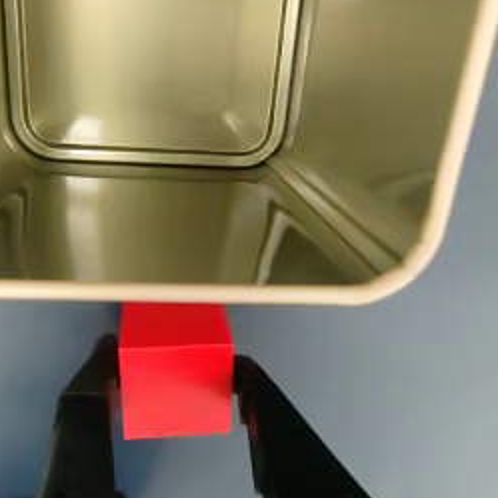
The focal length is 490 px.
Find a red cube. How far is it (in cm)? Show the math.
Pixel: (177, 373)
Edge pixels: (119, 371), (233, 371)
Size in the image = 233 - 119 = 114 px
Actual size ~ 3.1 cm
Depth = focal length * actual size / size in the image = 490 * 3.1 / 114 = 13.3 cm
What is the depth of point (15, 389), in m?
0.168
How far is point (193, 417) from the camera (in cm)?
14.0
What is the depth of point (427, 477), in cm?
21.0
